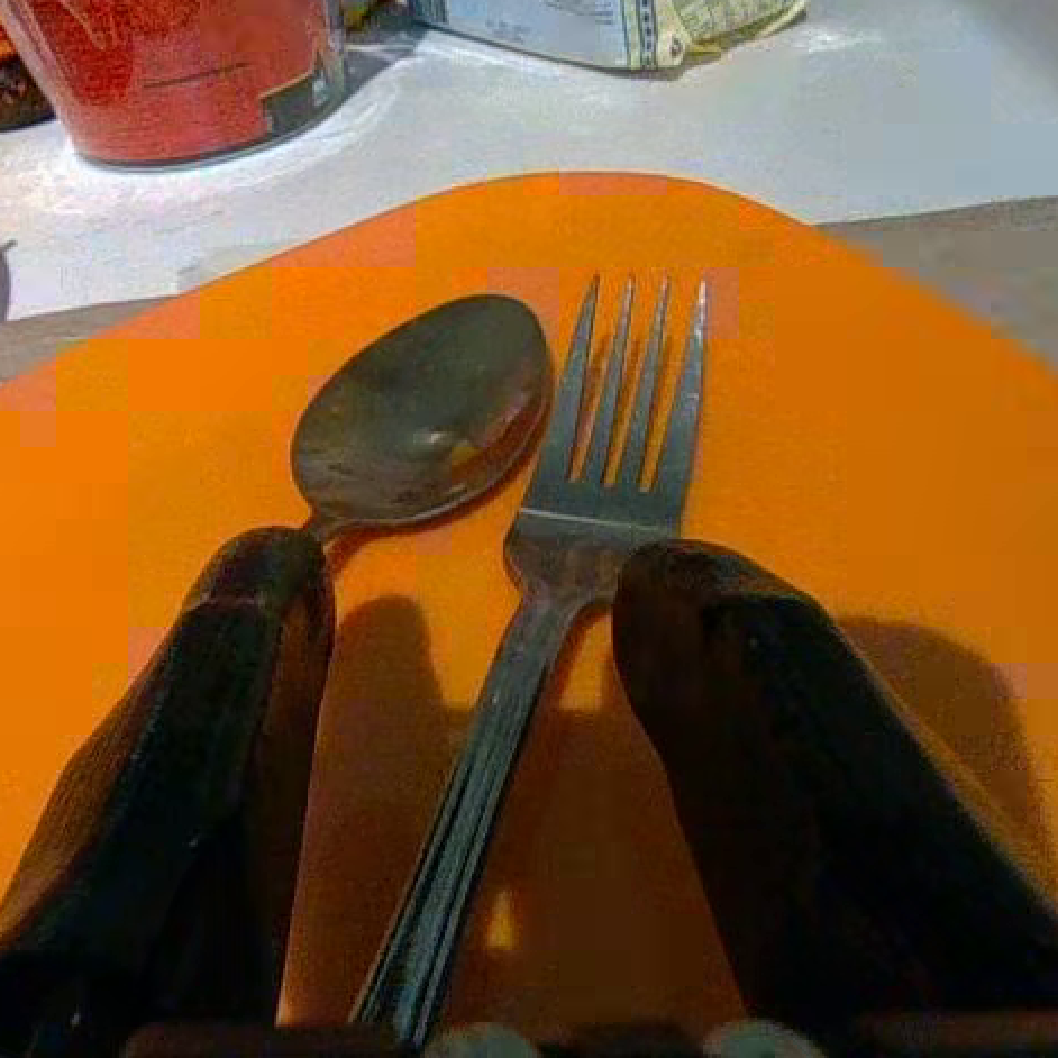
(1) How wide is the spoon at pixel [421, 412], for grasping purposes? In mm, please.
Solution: roughly 46mm
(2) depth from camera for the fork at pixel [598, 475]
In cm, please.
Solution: roughly 13.6cm
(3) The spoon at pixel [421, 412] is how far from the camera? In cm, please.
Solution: roughly 14.1cm
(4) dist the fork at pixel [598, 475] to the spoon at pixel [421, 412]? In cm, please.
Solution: roughly 2.9cm
